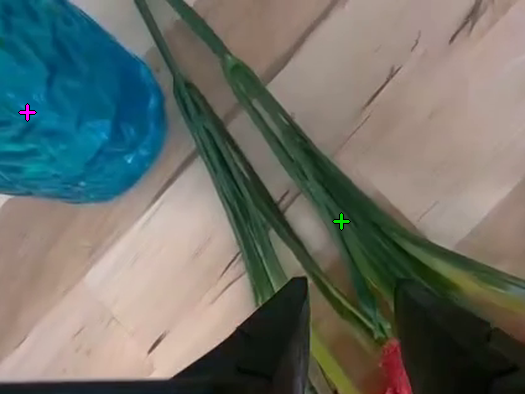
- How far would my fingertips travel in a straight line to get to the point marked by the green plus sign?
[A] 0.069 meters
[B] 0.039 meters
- B
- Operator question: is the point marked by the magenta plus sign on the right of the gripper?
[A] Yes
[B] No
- B
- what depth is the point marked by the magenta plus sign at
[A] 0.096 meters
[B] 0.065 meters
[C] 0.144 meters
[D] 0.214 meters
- A
